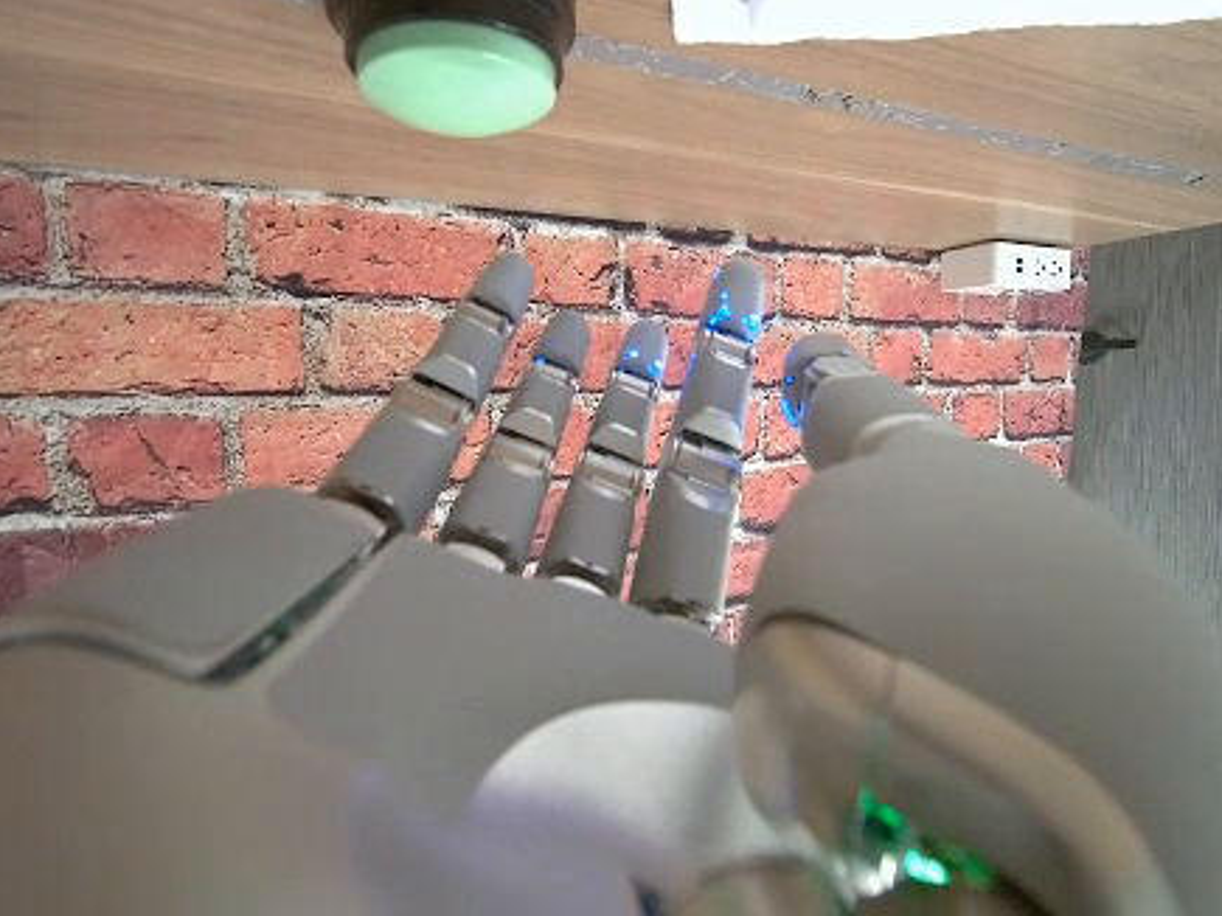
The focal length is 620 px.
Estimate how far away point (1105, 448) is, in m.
1.700
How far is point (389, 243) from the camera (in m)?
0.479
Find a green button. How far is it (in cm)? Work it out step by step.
Pixel: (453, 74)
Edges: (358, 78), (554, 78)
Size in pixels = 554 - 358 = 196 px
Physical size ≈ 6.7 cm
Depth = focal length * physical size / size in pixels = 620 * 6.7 / 196 = 21.2 cm
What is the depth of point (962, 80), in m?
0.302
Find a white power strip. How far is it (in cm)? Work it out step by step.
Pixel: (995, 265)
Edges: (942, 266), (1068, 266)
Size in pixels = 1068 - 942 = 126 px
Physical size ≈ 14.5 cm
Depth = focal length * physical size / size in pixels = 620 * 14.5 / 126 = 71.3 cm
